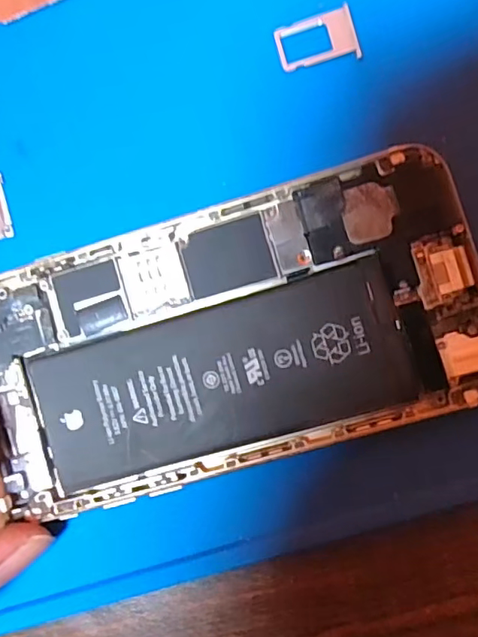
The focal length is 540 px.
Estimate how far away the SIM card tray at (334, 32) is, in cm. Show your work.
Opposite edges: (277, 53), (356, 30)
Real size ≈ 2.1 cm
Apparent size = √((356 - 277)² + (53 - 30)²) = 82 px
Depth = focal length × real size / apparent size = 540 × 2.1 / 82 = 13.8 cm
